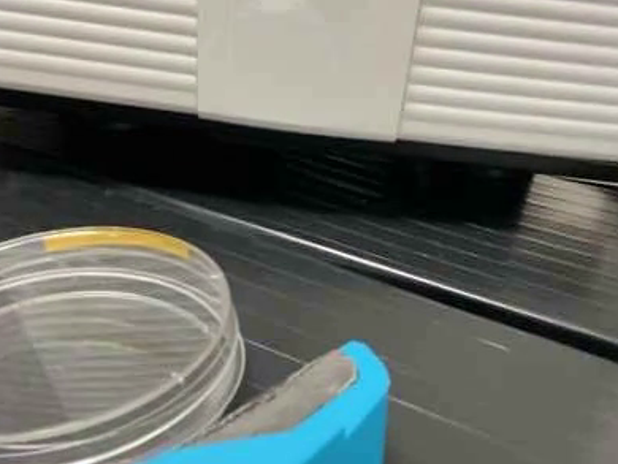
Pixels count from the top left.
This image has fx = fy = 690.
Straight-line distance, the point at x=457, y=35 to the point at x=400, y=29 in inches?
Answer: 0.9 inches
Straight-line distance, the point at x=530, y=412 to the point at x=442, y=306 in inches?
Answer: 2.2 inches
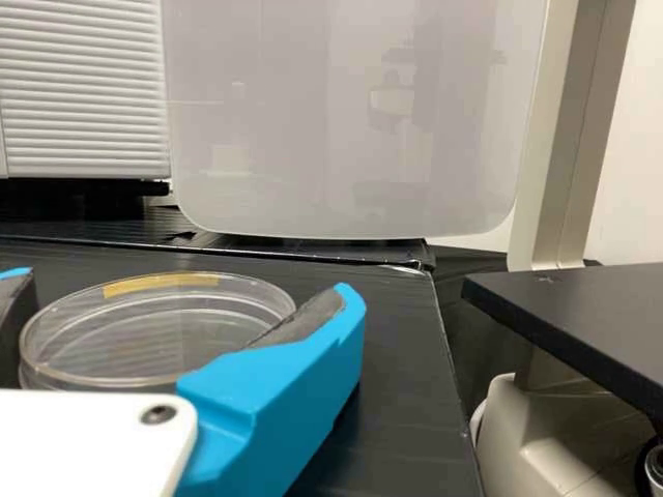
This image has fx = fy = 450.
Straight-line distance, the point at x=325, y=180 to the point at x=453, y=90 in inches?
Answer: 3.8 inches
Straight-line distance, the point at x=270, y=95 to the smooth white box at x=342, y=114 in inches?
Answer: 1.8 inches
